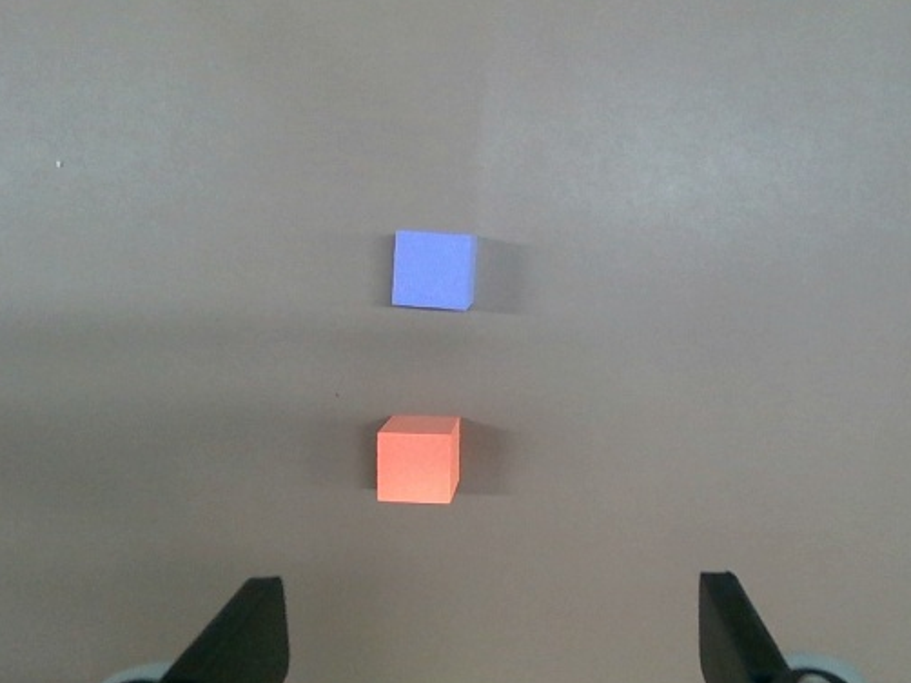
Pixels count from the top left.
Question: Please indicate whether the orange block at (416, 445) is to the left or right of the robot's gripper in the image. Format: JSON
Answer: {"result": "left"}

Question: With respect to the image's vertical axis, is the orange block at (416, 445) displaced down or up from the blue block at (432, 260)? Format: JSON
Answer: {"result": "down"}

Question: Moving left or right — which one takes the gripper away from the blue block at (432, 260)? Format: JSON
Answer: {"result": "right"}

